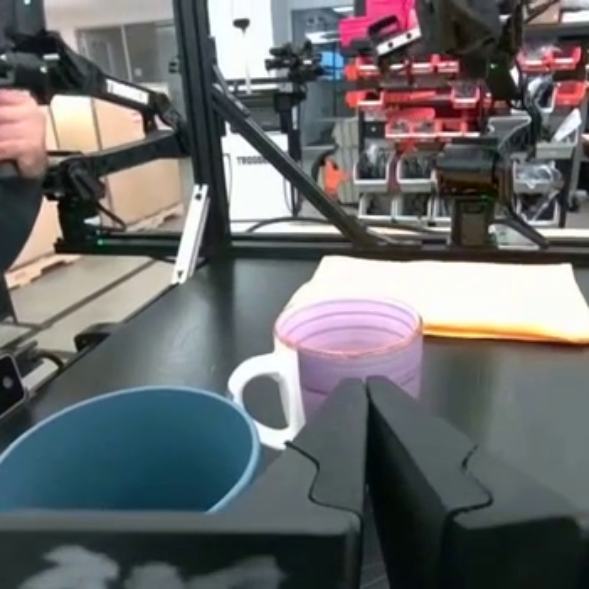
Q1. Working leftmost-first in the camera view, which should be grasped before the other, the teal cup near <120, 455> or the mug near <347, 357>?
A1. The teal cup.

Q2. Drawing a vertical line through the mug near <347, 357>, how many of the teal cup near <120, 455> and the mug near <347, 357> lie strictly to its left in the picture: none or one?
A2. One.

